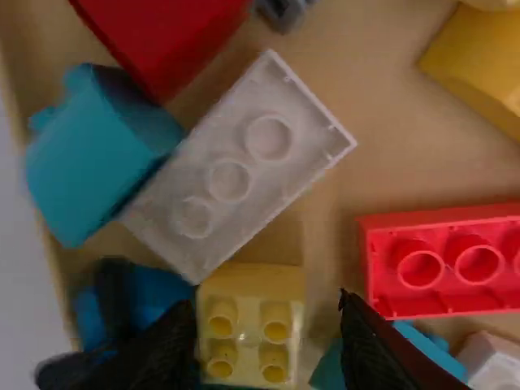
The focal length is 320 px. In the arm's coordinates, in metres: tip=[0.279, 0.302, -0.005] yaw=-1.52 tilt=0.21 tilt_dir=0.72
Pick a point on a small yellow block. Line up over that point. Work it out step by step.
Small yellow block: at (250, 315)
Going straight down, the gripper lands at: (268, 313)
Gap right in the image ≈ -0.004 m
Gap up in the image ≈ 0.004 m
Image right, in the arm's axes = (cos(yaw), sin(yaw)) = (cos(-1.52), sin(-1.52)) = (0.051, -0.999)
Image up, in the arm's axes = (-sin(yaw), cos(yaw)) = (0.999, 0.051)
Move = gap right · image right + gap up · image up = -0.004 · (0.051, -0.999) + 0.004 · (0.999, 0.051) = (0.004, 0.004) m
Target = tip + move = (0.279, 0.302) + (0.004, 0.004) = (0.283, 0.306) m
Length of the move = √(0.004² + 0.004²) = 0.006 m
Lined up before moving (within 0.02 m)? 0.006 < 0.02, so yes
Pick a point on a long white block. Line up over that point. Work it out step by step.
Long white block: at (244, 166)
Going straight down, the gripper lands at: (268, 313)
Gap right in the image ≈ -0.007 m
Gap up in the image ≈ 0.043 m
Image right, in the arm's axes = (cos(yaw), sin(yaw)) = (cos(-1.52), sin(-1.52)) = (0.051, -0.999)
Image up, in the arm's axes = (-sin(yaw), cos(yaw)) = (0.999, 0.051)
Move = gap right · image right + gap up · image up = -0.007 · (0.051, -0.999) + 0.043 · (0.999, 0.051) = (0.043, 0.009) m
Target = tip + move = (0.279, 0.302) + (0.043, 0.009) = (0.322, 0.311) m
Length of the move = √(0.043² + 0.009²) = 0.044 m
Lined up before moving (within 0.02 m)? 0.044 ≥ 0.02, so no
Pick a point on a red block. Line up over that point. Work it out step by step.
Red block: at (447, 260)
Going straight down, the gripper lands at: (268, 313)
Gap right in the image ≈ 0.052 m
Gap up in the image ≈ 0.015 m
Image right, in the arm's axes = (cos(yaw), sin(yaw)) = (cos(-1.52), sin(-1.52)) = (0.051, -0.999)
Image up, in the arm's axes = (-sin(yaw), cos(yaw)) = (0.999, 0.051)
Move = gap right · image right + gap up · image up = 0.052 · (0.051, -0.999) + 0.015 · (0.999, 0.051) = (0.018, -0.051) m
Target = tip + move = (0.279, 0.302) + (0.018, -0.051) = (0.297, 0.251) m
Length of the move = √(0.018² + (-0.051)²) = 0.054 m
Lined up before moving (within 0.02 m)? 0.054 ≥ 0.02, so no
